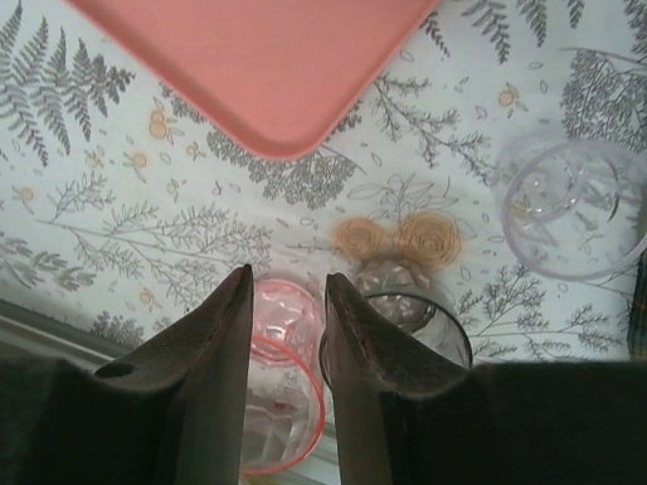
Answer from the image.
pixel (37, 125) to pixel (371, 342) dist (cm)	30
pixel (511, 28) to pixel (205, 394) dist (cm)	26
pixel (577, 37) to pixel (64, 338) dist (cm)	38
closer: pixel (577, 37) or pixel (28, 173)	pixel (577, 37)
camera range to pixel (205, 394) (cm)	7
